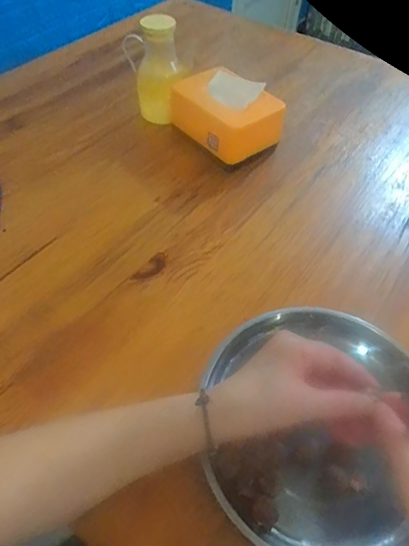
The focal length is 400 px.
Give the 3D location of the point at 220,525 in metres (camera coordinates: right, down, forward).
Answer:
(0.013, 0.215, 0.340)

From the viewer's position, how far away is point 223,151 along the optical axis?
23.65 inches

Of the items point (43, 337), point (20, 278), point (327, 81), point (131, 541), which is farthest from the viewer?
point (327, 81)

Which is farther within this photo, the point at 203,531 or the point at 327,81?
the point at 327,81

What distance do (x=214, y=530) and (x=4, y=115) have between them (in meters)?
0.708

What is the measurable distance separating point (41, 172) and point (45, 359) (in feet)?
1.028

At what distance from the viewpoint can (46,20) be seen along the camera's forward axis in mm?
1185

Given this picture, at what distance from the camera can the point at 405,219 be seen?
0.576m

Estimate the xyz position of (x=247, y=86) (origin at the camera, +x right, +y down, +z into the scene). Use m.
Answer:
(0.067, -0.290, 0.620)

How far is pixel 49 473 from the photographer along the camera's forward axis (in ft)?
0.972

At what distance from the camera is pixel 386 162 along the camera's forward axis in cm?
65.3

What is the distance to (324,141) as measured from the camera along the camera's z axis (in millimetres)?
701

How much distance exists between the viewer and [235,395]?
31.2cm

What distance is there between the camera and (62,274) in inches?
19.41

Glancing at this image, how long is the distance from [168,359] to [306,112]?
0.571 m

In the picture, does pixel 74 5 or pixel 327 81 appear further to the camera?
pixel 74 5

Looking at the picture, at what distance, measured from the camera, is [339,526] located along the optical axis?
340mm

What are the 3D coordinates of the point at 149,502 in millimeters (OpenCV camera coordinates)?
(-49, 201, 351)

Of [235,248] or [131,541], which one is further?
[235,248]

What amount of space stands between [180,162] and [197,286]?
9.87 inches

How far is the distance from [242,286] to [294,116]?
0.420 m

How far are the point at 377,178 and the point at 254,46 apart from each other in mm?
518

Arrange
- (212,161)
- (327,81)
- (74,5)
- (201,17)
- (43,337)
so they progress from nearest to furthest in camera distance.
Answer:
(43,337), (212,161), (327,81), (201,17), (74,5)
